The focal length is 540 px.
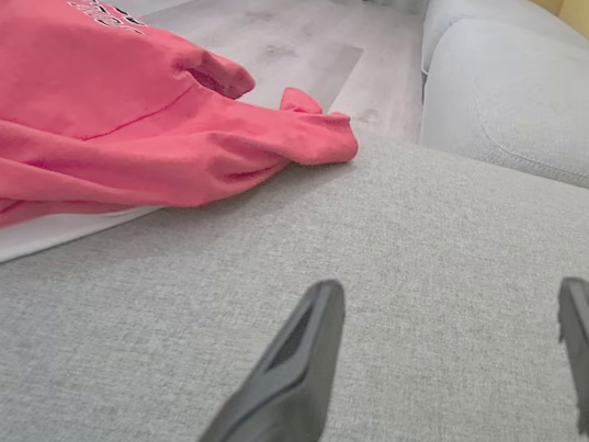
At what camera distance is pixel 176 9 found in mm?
2288

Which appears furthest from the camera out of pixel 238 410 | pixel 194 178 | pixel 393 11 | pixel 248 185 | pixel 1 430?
pixel 393 11

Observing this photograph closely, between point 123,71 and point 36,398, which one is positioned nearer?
point 36,398

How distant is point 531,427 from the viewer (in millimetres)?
197

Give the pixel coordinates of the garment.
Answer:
(0, 121)

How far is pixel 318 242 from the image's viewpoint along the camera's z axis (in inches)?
11.29

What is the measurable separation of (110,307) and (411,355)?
122 mm

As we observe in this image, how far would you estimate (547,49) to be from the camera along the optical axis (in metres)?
1.14

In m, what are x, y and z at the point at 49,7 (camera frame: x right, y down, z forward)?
(-0.126, -0.114, 0.335)

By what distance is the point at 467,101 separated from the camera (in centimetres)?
80.3

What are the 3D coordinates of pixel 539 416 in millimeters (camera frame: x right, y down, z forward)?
(98, 81, 200)

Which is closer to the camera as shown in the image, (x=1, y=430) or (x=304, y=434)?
(x=304, y=434)

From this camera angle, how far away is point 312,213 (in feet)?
1.02

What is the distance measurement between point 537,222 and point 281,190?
0.17 m

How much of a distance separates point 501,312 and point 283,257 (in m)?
0.11

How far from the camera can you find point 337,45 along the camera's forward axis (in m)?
2.32

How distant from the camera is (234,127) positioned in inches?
12.88

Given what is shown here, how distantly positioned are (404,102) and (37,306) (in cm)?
171.3
